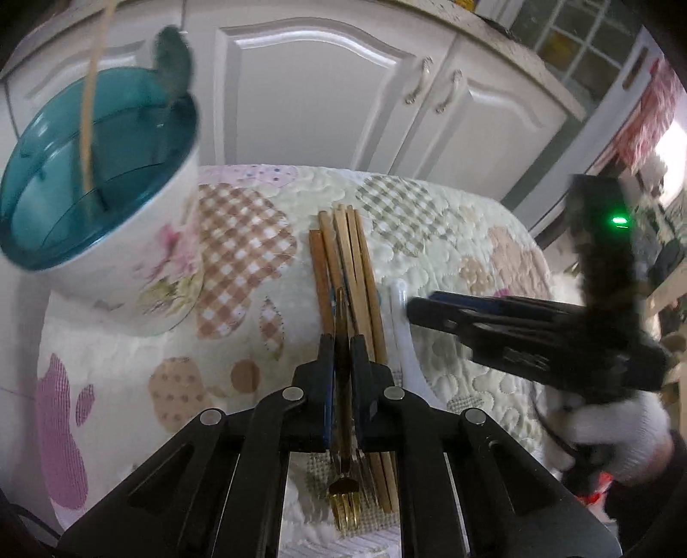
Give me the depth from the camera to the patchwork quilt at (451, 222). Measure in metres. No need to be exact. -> Estimated at 0.27 metres.
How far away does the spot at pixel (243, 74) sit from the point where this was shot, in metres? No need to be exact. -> The spot at pixel (243, 74) sits about 0.31 metres away.
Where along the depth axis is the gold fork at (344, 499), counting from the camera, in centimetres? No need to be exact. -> About 12 centimetres.
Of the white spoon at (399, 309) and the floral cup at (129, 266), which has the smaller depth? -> Pretty sure it's the floral cup.
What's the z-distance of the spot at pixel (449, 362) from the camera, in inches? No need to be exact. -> Close to 8 inches.
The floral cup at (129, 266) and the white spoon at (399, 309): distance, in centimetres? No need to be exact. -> It's about 18 centimetres.
